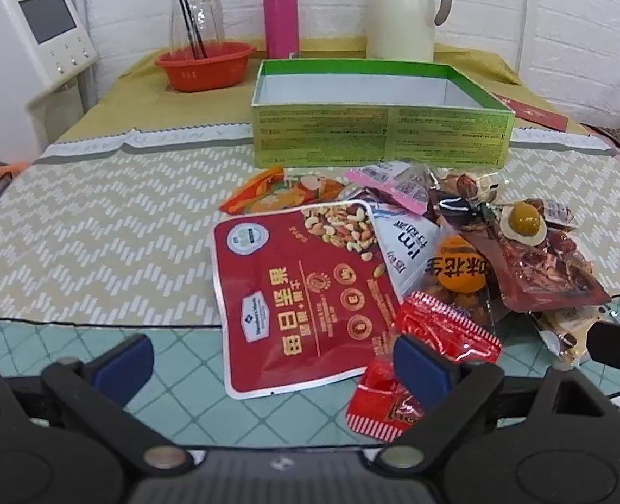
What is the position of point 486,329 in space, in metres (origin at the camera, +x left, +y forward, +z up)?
(-0.107, 0.226, -0.047)

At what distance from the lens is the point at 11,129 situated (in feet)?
1.868

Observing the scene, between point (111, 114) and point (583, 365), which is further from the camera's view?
point (111, 114)

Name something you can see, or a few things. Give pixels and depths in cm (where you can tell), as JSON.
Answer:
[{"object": "red bowl", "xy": [206, 64], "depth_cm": 60.0}, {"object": "open green box", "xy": [381, 123], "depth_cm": 38.1}, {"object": "big red nut pouch", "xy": [305, 291], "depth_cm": 24.4}, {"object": "dark red dried-meat pack", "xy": [544, 271], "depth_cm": 23.7}, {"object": "pink flask", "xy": [282, 16], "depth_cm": 64.2}, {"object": "glass carafe", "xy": [195, 8]}]

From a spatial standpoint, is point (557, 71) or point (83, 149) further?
point (557, 71)

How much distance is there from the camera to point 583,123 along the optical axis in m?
0.871

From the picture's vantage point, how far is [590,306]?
237 millimetres

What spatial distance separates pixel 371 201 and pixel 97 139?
40.1 cm

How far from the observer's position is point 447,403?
78 millimetres

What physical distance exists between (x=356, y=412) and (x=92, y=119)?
611mm

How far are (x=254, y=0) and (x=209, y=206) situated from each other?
22.48 inches

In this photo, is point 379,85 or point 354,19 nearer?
point 379,85

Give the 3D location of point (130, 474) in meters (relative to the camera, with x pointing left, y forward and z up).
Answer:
(0.029, 0.056, -0.038)

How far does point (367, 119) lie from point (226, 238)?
0.196m

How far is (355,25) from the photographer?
73.4 centimetres

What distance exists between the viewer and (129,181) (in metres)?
0.394

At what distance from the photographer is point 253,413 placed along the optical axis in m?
0.203

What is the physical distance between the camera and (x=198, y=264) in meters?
0.296
